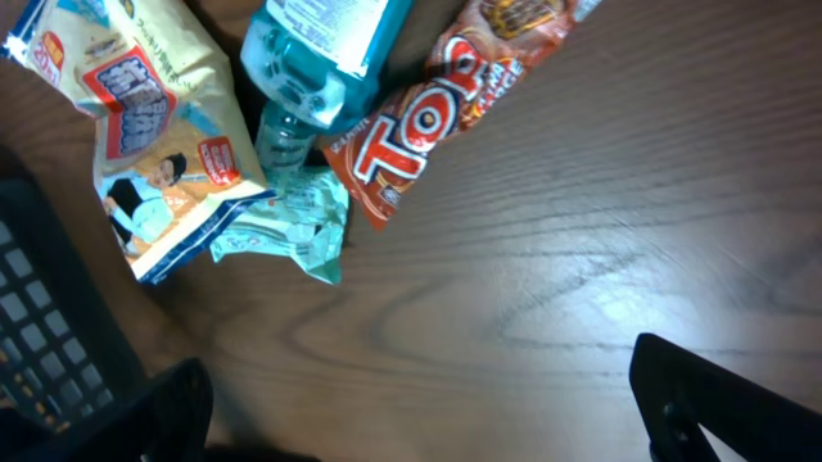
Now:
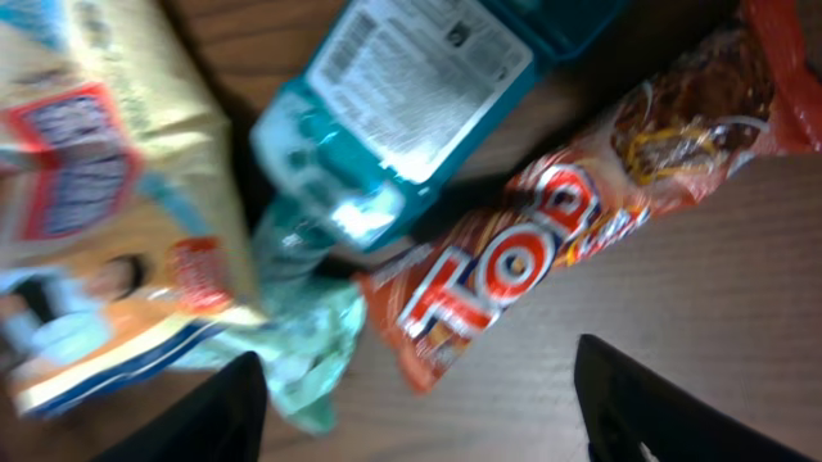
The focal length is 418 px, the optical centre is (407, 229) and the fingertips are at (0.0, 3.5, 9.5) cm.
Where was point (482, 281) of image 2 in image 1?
[405, 135]
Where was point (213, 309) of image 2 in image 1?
[230, 185]
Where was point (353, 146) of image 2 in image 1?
[304, 52]
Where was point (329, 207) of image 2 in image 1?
[299, 103]
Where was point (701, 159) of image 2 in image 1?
[546, 8]
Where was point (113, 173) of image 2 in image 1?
[160, 111]
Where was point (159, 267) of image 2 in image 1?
[189, 160]
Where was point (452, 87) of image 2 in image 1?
out of view
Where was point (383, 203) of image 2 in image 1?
[330, 91]
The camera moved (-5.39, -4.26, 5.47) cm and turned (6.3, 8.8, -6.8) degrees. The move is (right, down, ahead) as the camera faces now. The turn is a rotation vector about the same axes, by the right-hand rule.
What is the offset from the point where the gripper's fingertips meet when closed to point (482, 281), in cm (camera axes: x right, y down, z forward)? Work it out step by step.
Match in image 1: (405, 135)
Lens distortion: small
Without the rotation = (405, 135) rotated by (-6.3, -8.8, 6.8) degrees = (349, 178)
Parallax in x = 349 - 482 = -133 px
Pixels from centre = 349 - 407 = -58 px
Depth = (focal length * move right - pixels from centre * move ahead) / parallax = (418 * (-5.39) - (-58) * 5.47) / (-133) = (-2253.02 - (-317.26)) / (-133) = -1935.76 / (-133) = 14.6 cm
Right of the camera = (x - centre x) * depth / focal length = (482 - 407) * 14.6 / 418 = 2.6 cm
Down from the camera = (y - centre y) * depth / focal length = (281 - 229) * 14.6 / 418 = 1.8 cm
Offset = (right, down, depth) - fingertips = (2.6, 1.8, 14.6) - (0.0, 3.5, 9.5) = (2.6, -1.7, 5.1) cm
Between the fingers? no
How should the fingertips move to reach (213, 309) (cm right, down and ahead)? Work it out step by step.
Match in image 1: (230, 185)
Lens distortion: small
Without the rotation = (230, 185) rotated by (-6.3, -8.8, 6.8) degrees = (155, 203)
Parallax in y = 203 - 309 = -106 px
Pixels from centre = 203 - 229 = -26 px
Depth = (focal length * move down - pixels from centre * move ahead) / parallax = (418 * (-4.26) - (-26) * 5.47) / (-106) = (-1780.68 - (-142.22)) / (-106) = -1638.46 / (-106) = 15.5 cm
Right of the camera = (x - centre x) * depth / focal length = (213 - 407) * 15.5 / 418 = -7.2 cm
Down from the camera = (y - centre y) * depth / focal length = (309 - 229) * 15.5 / 418 = 3.0 cm
Offset = (right, down, depth) - fingertips = (-7.2, 3.0, 15.5) - (0.0, 3.5, 9.5) = (-7.2, -0.5, 6.0) cm
Between the fingers? no
